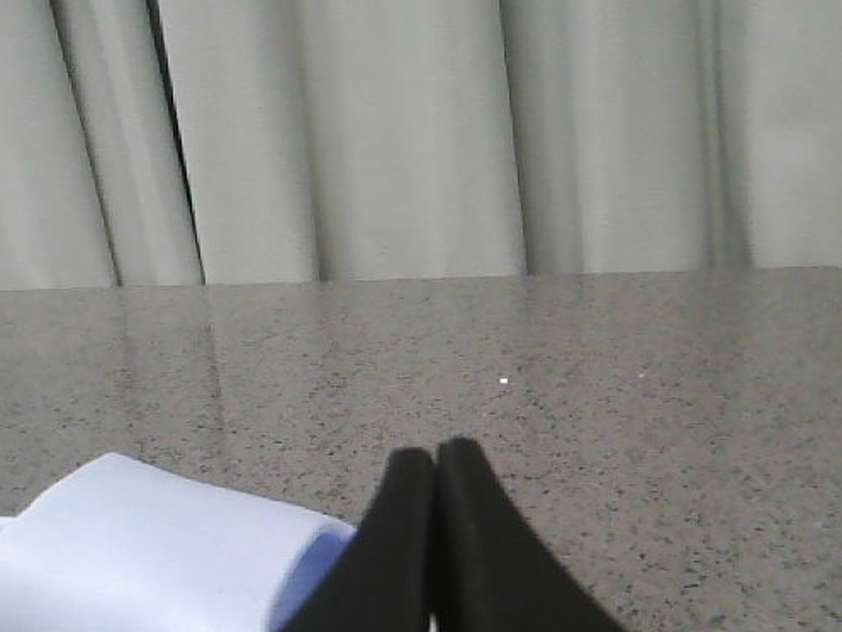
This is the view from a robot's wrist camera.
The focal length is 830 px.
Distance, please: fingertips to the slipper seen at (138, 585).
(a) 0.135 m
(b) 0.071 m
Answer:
a
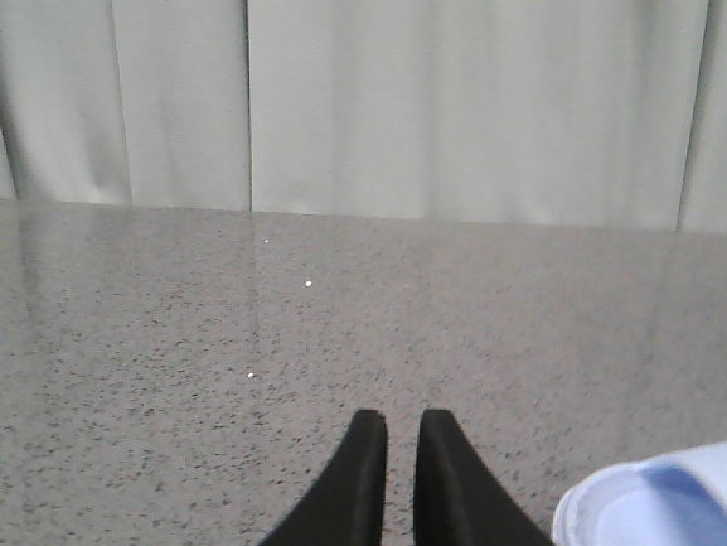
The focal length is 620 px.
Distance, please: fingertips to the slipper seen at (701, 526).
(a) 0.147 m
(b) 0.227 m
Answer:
a
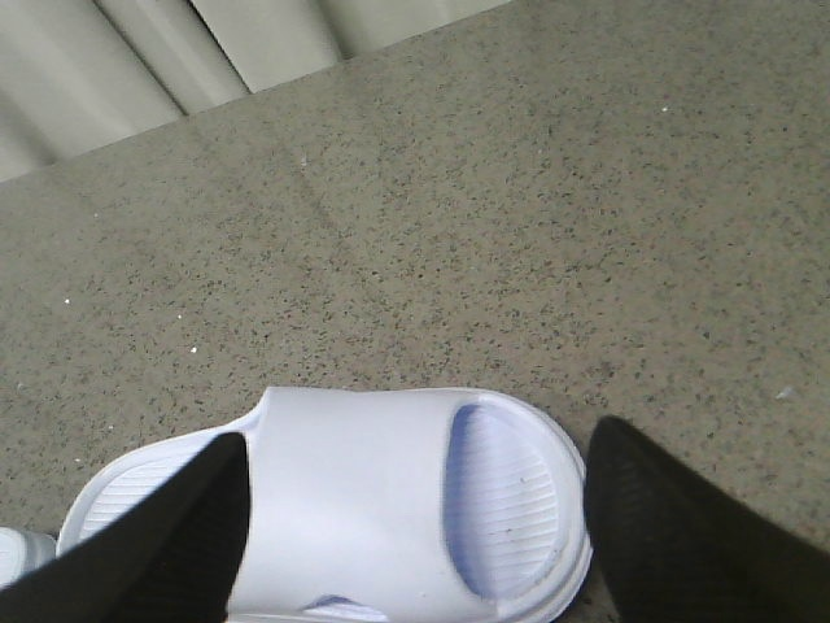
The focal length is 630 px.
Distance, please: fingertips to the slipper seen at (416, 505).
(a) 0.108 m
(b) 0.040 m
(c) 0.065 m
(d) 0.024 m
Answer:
a
